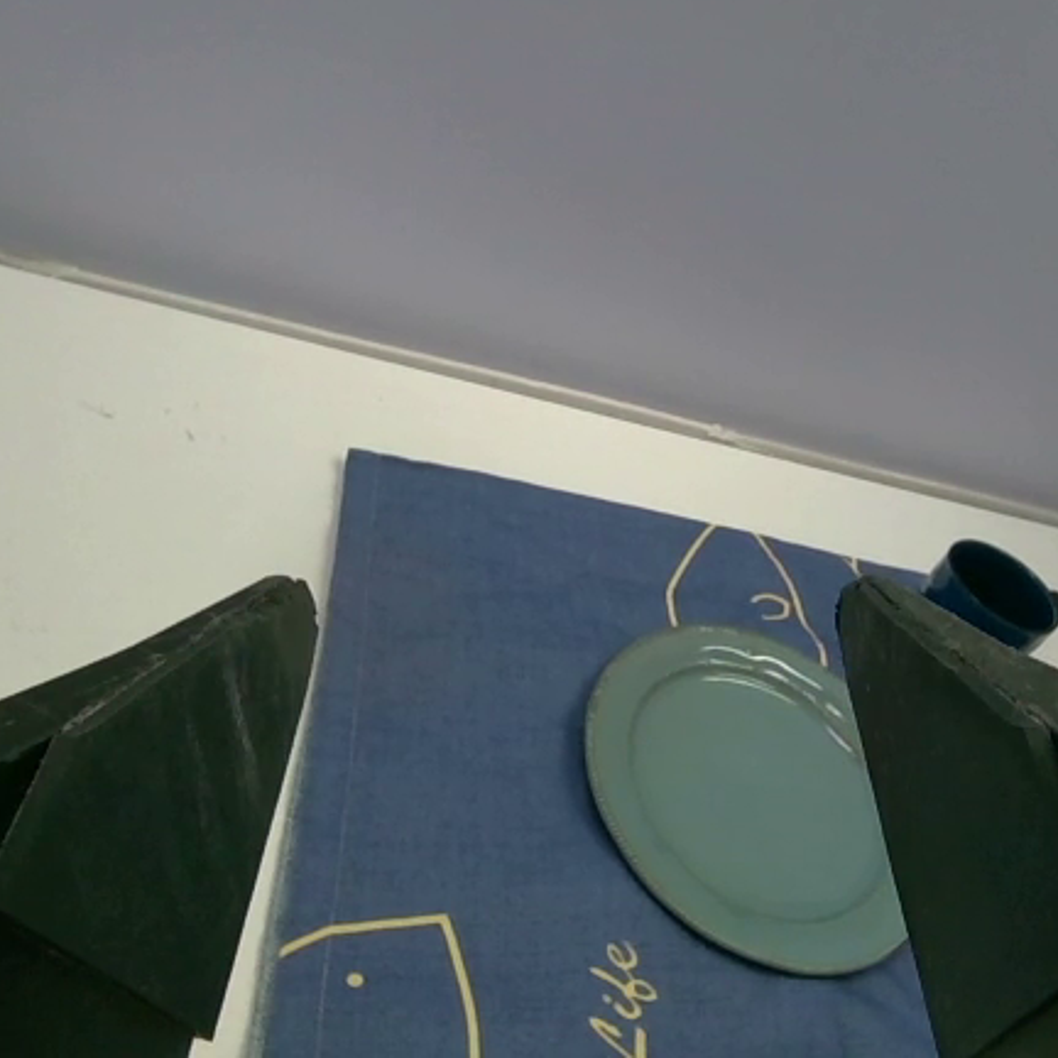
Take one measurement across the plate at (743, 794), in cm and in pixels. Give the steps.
True span ≈ 20.7 cm
Opposite edges: (690, 628), (777, 967)
Span in pixels = sqrt((777 - 690)^2 + (967 - 628)^2) = 350 px
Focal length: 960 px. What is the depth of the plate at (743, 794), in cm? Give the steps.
Depth = focal length * true span / span in pixels = 960 * 20.7 / 350 = 56.8 cm
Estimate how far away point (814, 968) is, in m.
0.472
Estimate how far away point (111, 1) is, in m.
0.591
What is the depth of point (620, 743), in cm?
53.1
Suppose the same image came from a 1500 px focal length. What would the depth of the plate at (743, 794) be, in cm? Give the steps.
Depth = focal length * true span / span in pixels = 1500 * 20.7 / 350 = 88.7 cm
